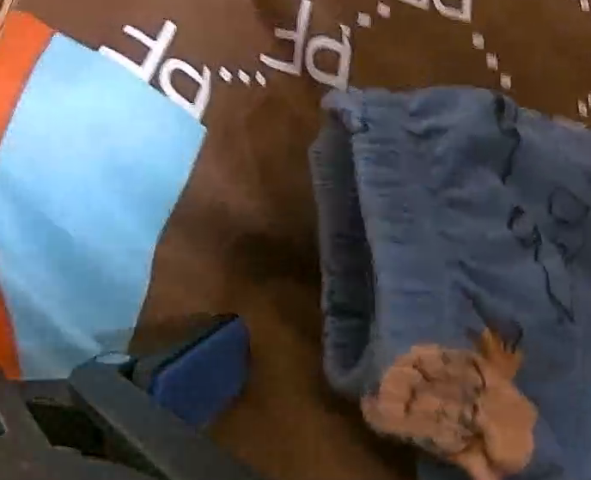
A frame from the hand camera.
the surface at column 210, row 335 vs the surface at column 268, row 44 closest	the surface at column 210, row 335
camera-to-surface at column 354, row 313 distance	15 cm
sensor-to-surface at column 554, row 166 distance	18 cm
